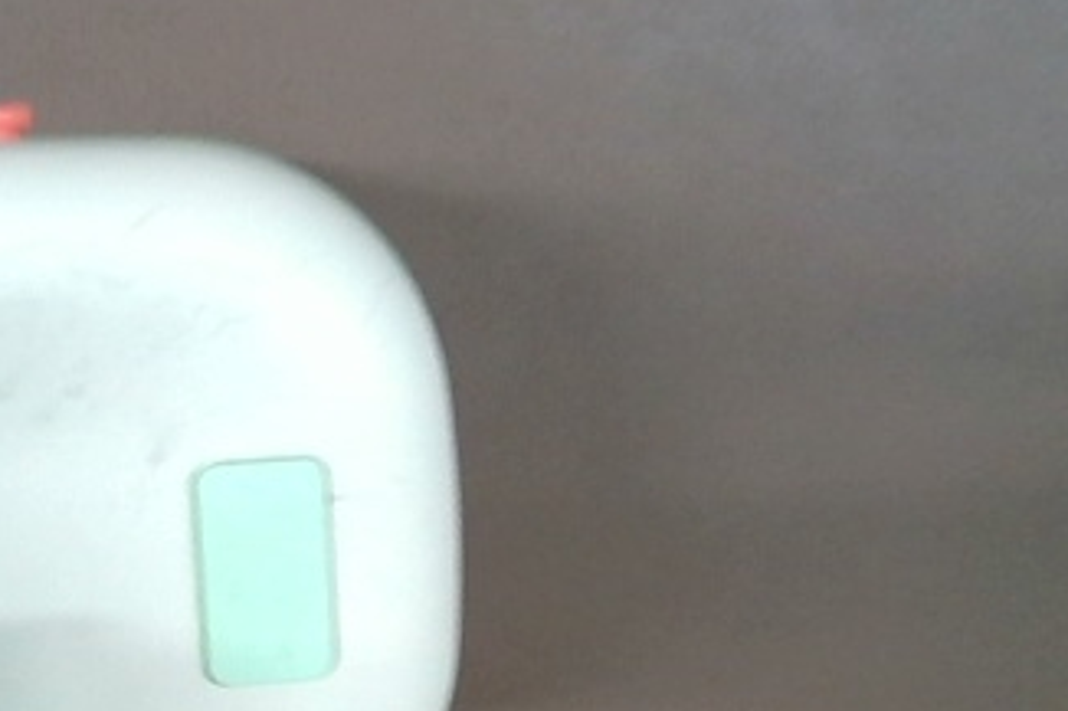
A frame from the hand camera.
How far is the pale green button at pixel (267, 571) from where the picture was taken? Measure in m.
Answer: It's about 0.224 m away.
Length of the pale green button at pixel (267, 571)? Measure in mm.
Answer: It's about 41 mm long.
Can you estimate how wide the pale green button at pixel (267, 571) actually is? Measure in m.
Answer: Somewhere near 0.025 m.
